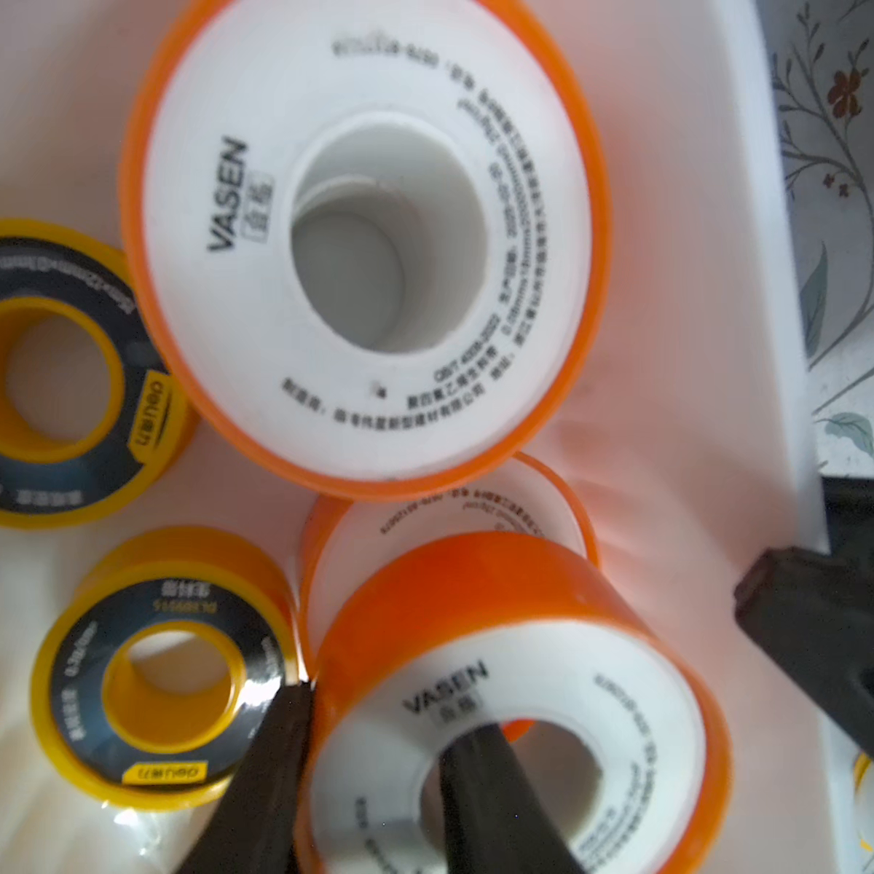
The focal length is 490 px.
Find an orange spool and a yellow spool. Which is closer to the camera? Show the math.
Orange spool: pixel (207, 220), depth ≈ 6.0 cm
Yellow spool: pixel (149, 748), depth ≈ 10.4 cm
Compare the depths: 6.0 < 10.4
Answer: orange spool
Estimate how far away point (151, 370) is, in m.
0.093
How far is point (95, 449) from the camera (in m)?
0.094
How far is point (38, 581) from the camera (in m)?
0.106
